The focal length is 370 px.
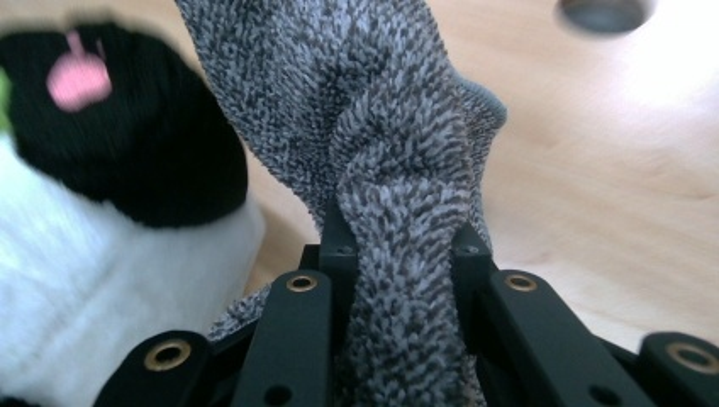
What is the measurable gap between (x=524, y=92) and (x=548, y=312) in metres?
0.183

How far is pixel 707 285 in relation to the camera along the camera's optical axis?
15.2 cm

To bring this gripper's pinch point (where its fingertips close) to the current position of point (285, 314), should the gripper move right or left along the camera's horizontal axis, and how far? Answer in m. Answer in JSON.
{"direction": "left", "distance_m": 0.021}

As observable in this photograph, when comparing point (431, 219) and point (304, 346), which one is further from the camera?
point (431, 219)

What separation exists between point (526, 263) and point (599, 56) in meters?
0.137

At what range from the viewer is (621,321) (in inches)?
5.96

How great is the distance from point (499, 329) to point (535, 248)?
123mm

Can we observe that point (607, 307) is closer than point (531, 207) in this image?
Yes

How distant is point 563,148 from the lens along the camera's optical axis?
0.626 ft

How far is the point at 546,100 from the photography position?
0.675ft

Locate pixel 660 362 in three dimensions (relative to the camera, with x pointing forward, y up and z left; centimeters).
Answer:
(5.2, -2.3, -4.3)

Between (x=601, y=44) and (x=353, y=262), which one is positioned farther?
(x=601, y=44)

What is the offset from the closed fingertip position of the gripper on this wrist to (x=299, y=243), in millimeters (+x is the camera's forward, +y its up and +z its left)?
(81, -14, 40)

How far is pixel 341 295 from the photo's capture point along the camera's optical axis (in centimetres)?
7.5

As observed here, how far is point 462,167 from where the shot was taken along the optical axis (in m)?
0.081

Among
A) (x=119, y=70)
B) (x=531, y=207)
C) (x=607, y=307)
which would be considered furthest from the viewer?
(x=531, y=207)

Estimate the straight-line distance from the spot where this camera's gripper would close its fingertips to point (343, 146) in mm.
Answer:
38

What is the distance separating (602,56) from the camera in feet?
0.698

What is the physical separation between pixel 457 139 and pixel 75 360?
0.410ft

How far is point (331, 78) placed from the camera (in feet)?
0.255

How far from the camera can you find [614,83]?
20.3 cm

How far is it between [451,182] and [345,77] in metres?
0.032

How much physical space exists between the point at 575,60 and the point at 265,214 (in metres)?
0.201

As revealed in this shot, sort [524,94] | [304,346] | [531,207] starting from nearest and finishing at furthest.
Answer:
[304,346] < [531,207] < [524,94]

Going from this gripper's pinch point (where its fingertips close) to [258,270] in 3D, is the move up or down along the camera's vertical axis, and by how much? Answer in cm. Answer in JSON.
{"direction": "down", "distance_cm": 2.8}

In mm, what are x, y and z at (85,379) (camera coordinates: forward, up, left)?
(106, -51, 79)

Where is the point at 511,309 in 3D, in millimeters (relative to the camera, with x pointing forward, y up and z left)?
(62, -18, -26)
